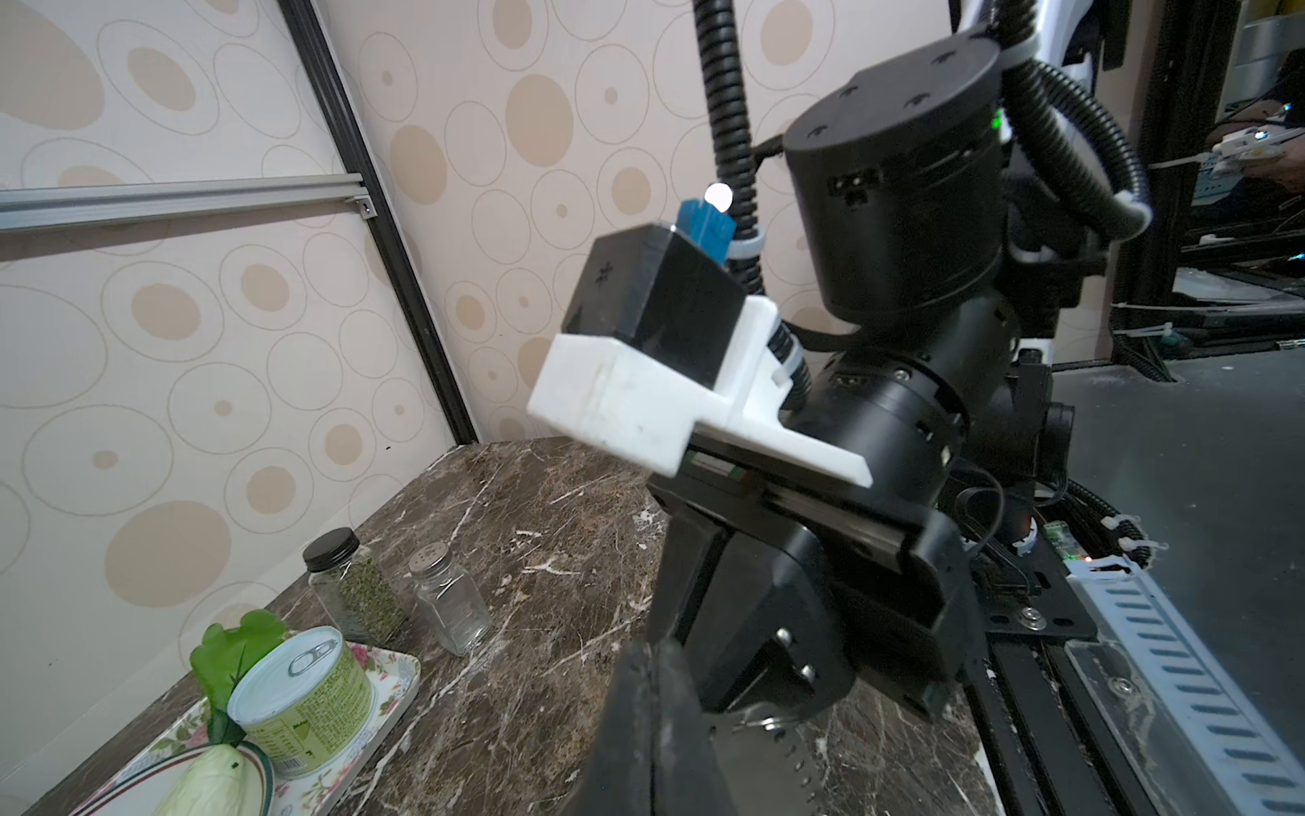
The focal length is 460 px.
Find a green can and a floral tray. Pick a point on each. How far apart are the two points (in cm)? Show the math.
Green can: at (301, 701), depth ≈ 32.1 cm
Floral tray: at (387, 664), depth ≈ 40.1 cm
Gap across the image ≈ 2.4 cm
Depth gap = 40.1 - 32.1 = 8.0 cm
Distance = √(gap across the image² + depth gap²) = √(2.4² + 8.0²) = 8.4 cm
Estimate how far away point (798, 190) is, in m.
0.14
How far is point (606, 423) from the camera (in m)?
0.09
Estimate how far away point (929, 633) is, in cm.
11.3
